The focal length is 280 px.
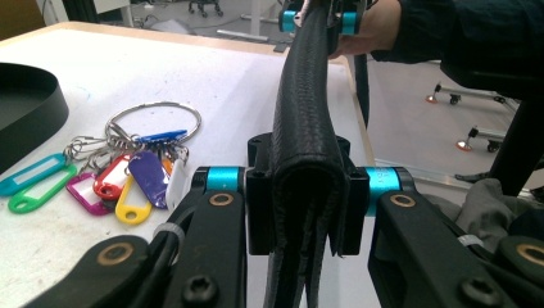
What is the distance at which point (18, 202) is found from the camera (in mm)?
190

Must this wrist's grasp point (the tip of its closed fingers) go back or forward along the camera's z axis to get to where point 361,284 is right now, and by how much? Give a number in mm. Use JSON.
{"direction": "forward", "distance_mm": 51}

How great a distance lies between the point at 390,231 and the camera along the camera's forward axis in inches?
2.62

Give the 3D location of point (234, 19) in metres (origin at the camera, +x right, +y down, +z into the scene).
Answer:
(-0.414, -1.458, 3.015)

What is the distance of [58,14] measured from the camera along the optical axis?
1699mm

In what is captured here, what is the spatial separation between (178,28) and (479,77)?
177.2cm

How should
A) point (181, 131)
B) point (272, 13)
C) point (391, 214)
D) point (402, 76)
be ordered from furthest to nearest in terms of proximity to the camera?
point (272, 13) > point (402, 76) > point (181, 131) > point (391, 214)

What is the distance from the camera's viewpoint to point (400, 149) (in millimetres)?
1485

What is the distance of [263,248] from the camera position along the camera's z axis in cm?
8.6

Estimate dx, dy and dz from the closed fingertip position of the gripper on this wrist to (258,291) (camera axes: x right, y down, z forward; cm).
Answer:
(-1.7, 7.1, 4.4)

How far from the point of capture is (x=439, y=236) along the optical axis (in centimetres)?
5.9

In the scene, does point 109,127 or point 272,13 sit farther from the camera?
point 272,13

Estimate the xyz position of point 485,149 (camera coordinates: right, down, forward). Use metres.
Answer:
(1.196, -0.026, 1.548)

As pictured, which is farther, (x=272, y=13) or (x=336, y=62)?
(x=272, y=13)

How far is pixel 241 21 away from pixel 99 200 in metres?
3.149

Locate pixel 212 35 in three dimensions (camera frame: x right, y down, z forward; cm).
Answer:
(-54.4, -107.9, 252.1)

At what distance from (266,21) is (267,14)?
8.7cm

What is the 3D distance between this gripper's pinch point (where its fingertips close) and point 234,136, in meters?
0.169

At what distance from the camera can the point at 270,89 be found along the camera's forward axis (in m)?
0.364

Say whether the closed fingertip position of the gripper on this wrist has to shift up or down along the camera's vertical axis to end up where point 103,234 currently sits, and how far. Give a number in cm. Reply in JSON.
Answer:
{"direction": "down", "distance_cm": 4.4}

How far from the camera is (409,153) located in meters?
1.463

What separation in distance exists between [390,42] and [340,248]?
0.318 meters

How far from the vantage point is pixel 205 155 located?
24.8 centimetres

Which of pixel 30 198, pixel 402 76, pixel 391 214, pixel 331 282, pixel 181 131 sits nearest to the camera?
pixel 391 214

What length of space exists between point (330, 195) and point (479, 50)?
336mm

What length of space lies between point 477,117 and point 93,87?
219.4cm
